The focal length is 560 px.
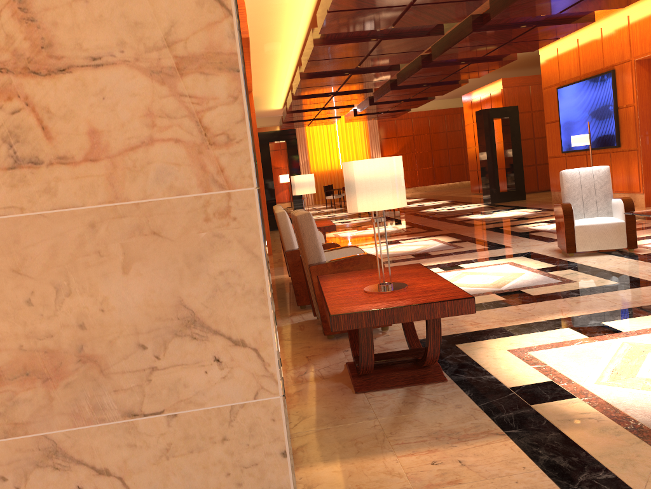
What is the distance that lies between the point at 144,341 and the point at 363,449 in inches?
51.8

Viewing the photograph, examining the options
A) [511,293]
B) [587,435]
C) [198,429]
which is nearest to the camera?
[198,429]

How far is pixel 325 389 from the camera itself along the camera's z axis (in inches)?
126

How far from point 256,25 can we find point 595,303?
329 inches

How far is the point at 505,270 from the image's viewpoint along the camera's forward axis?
5.98 metres

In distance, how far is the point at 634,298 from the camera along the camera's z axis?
436 centimetres

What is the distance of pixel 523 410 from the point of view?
2675 millimetres

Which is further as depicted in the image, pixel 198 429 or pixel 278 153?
pixel 278 153

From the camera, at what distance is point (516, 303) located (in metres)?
4.62

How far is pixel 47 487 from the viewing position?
1.55 meters

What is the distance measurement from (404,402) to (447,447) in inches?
21.0

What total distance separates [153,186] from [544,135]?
678 inches

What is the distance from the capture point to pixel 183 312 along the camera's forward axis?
156 cm

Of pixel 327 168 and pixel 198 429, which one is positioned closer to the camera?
pixel 198 429

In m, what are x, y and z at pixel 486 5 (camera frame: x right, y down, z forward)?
(3.15, -4.22, 11.00)

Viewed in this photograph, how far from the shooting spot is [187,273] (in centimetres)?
155

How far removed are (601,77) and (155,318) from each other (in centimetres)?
1143

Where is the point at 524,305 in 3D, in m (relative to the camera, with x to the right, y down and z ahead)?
(1.60, 0.67, 4.53)

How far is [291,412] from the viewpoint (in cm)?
296

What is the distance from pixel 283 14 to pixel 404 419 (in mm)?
8832

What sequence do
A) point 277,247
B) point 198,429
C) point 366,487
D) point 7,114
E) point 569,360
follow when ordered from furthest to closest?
point 277,247
point 569,360
point 366,487
point 198,429
point 7,114

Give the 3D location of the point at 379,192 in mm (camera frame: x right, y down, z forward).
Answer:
(286, -156, 2996)

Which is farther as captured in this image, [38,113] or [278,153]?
[278,153]
